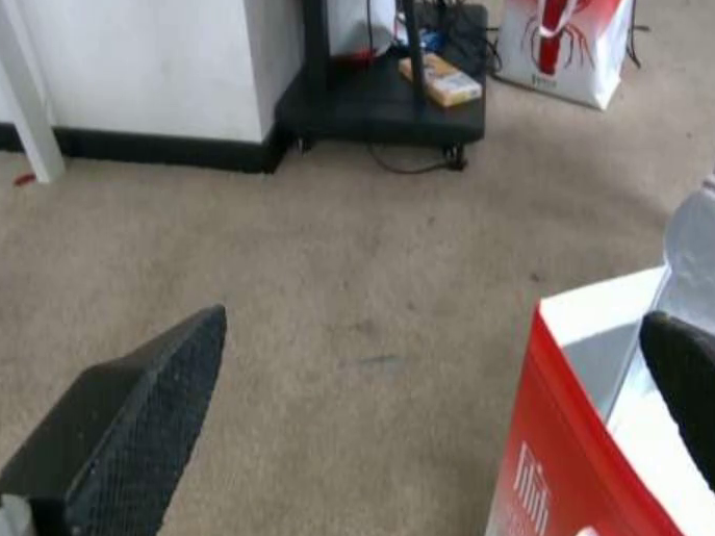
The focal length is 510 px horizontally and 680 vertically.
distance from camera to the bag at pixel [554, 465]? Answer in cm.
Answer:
Approximately 24.1 cm.
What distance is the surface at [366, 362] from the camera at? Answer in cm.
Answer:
Approximately 65.9 cm.
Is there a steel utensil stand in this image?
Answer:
No.
